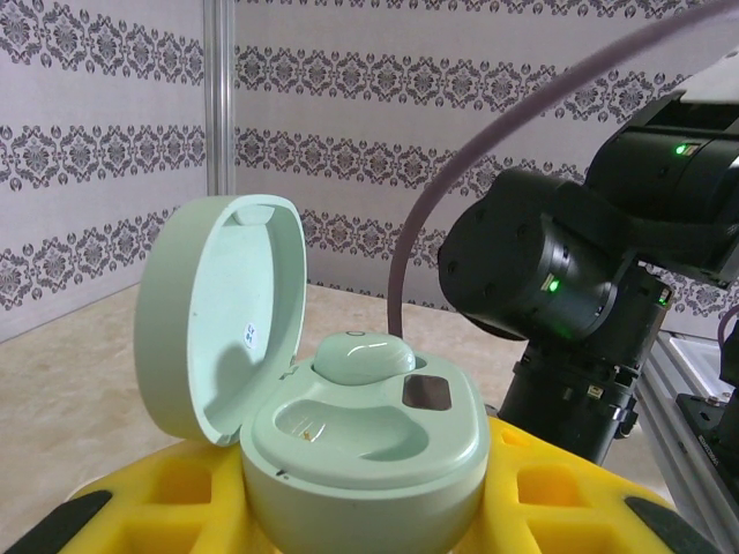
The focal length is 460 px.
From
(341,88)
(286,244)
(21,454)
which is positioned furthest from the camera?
(341,88)

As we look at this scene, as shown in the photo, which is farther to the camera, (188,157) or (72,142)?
(188,157)

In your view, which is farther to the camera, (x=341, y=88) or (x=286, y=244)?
(x=341, y=88)

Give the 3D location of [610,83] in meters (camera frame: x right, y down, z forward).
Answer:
(0.352, -0.279, 0.636)

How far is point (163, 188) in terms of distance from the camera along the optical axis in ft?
2.412

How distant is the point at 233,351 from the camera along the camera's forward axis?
8.9 cm

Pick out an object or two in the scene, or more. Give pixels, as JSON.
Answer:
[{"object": "charging case", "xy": [370, 451]}]

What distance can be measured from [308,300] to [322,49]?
16.11 inches

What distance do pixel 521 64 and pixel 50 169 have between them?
64.7 centimetres

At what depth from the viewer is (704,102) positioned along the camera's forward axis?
0.744 feet

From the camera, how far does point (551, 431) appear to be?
8.80 inches

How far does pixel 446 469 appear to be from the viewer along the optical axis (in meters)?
0.061

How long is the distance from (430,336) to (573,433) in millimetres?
414

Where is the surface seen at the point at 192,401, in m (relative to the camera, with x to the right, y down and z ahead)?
(-0.023, 0.016, 0.062)

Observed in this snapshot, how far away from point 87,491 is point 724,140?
0.869 ft

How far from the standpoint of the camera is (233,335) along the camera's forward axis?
0.088 meters

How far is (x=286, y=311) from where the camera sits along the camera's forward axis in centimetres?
10.8

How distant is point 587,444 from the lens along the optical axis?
220 millimetres
